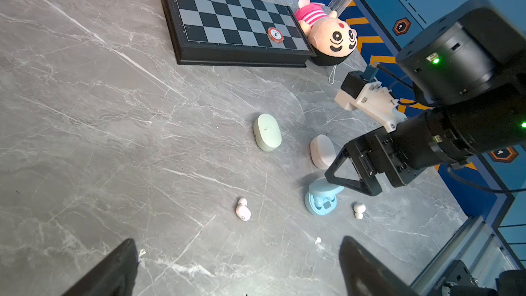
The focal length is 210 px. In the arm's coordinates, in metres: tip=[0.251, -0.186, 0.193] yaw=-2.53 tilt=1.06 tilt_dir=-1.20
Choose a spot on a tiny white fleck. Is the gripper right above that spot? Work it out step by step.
Tiny white fleck: pixel (318, 240)
Going straight down, the gripper lands at: (173, 260)
Offset right in the picture ≈ 0.213 m
Offset up in the picture ≈ 0.024 m
Picture right, in the arm's axes = (cos(yaw), sin(yaw)) = (cos(-2.53), sin(-2.53)) = (-0.819, -0.574)
Picture up, in the arm's axes = (-sin(yaw), cos(yaw)) = (0.574, -0.819)
Move = offset right · picture right + offset up · picture up = 0.213 · (-0.819, -0.574) + 0.024 · (0.574, -0.819) = (-0.161, -0.142) m
Target = tip + move = (0.251, -0.186) + (-0.161, -0.142) = (0.090, -0.328) m
Distance to move = √((-0.161)² + (-0.142)²) = 0.215 m
Lined up (within 0.02 m)? 0.215 ≥ 0.02, so no
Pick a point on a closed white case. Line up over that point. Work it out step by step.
Closed white case: pixel (321, 152)
Going straight down, the gripper lands at: (173, 260)
Offset right in the picture ≈ 0.230 m
Offset up in the picture ≈ 0.156 m
Picture right, in the arm's axes = (cos(yaw), sin(yaw)) = (cos(-2.53), sin(-2.53)) = (-0.819, -0.574)
Picture up, in the arm's axes = (-sin(yaw), cos(yaw)) = (0.574, -0.819)
Move = offset right · picture right + offset up · picture up = 0.230 · (-0.819, -0.574) + 0.156 · (0.574, -0.819) = (-0.099, -0.260) m
Target = tip + move = (0.251, -0.186) + (-0.099, -0.260) = (0.152, -0.446) m
Distance to move = √((-0.099)² + (-0.260)²) = 0.278 m
Lined up to begin with (within 0.02 m)? 0.278 ≥ 0.02, so no
